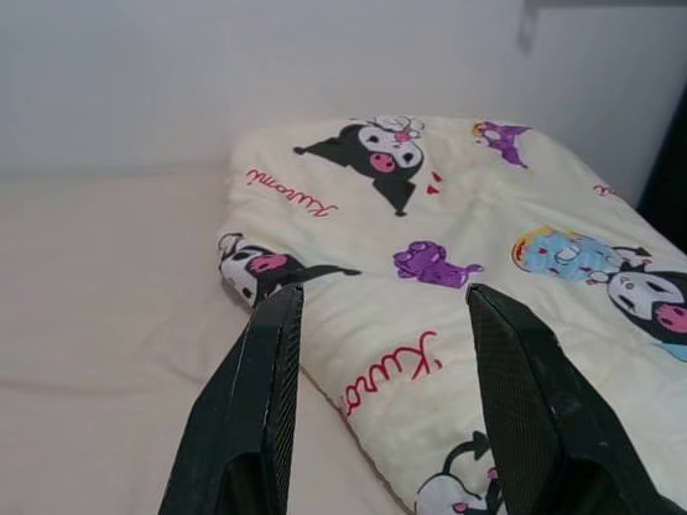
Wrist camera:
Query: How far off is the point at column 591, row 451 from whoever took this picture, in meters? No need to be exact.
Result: ~0.07 m.
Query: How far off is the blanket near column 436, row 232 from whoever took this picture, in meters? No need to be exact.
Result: ~0.71 m.
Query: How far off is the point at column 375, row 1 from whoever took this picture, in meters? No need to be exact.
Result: ~0.83 m.
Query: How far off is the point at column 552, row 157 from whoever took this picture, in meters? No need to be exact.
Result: ~0.88 m.
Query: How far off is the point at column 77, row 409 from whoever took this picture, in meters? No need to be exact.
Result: ~0.50 m.
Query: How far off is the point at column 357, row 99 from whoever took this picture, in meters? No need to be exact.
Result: ~0.92 m.
